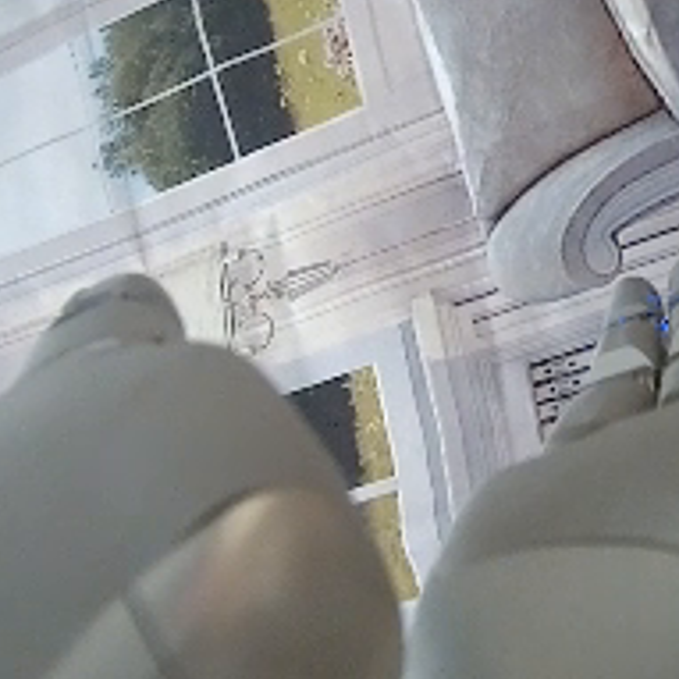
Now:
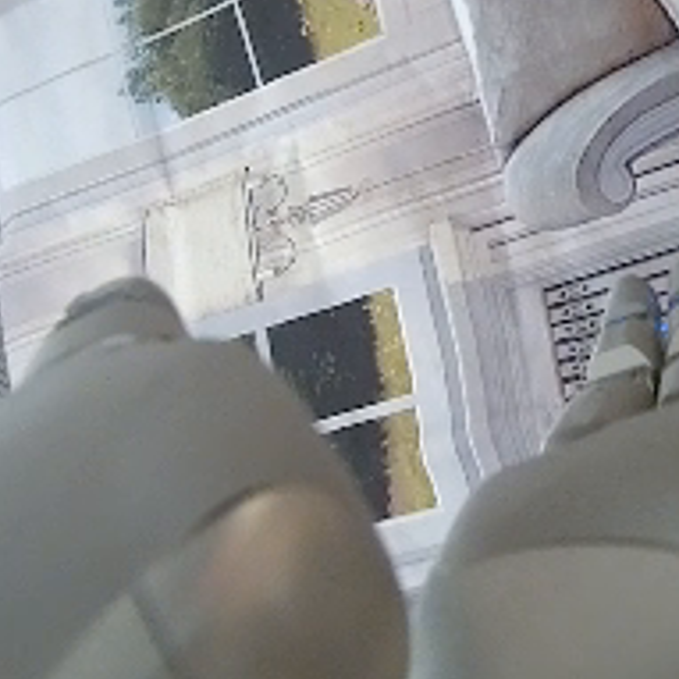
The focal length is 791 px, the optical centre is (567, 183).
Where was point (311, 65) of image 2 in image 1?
[291, 137]
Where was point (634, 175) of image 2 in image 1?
[620, 247]
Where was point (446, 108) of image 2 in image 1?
[428, 179]
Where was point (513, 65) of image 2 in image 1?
[496, 135]
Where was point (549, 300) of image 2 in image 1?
[535, 376]
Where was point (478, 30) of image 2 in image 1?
[460, 100]
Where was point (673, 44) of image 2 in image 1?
[657, 114]
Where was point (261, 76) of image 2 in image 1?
[239, 148]
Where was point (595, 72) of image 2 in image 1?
[579, 143]
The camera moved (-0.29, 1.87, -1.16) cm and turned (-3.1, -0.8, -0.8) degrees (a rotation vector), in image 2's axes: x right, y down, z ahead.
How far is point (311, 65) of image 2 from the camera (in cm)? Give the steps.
In image 1: (291, 137)
Lens distortion: small, but non-square pixels can throw off triangulation
Depth by eye ≈ 68.7 cm
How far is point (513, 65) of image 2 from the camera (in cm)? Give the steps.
In image 1: (496, 135)
Lens distortion: small, but non-square pixels can throw off triangulation
Depth by eye ≈ 63.9 cm
